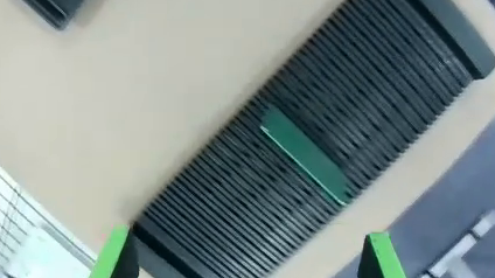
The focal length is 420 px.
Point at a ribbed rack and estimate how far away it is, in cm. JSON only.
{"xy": [382, 65], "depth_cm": 45.4}
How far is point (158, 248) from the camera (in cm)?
49.6
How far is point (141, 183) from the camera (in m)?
0.516
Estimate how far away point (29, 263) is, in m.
0.686
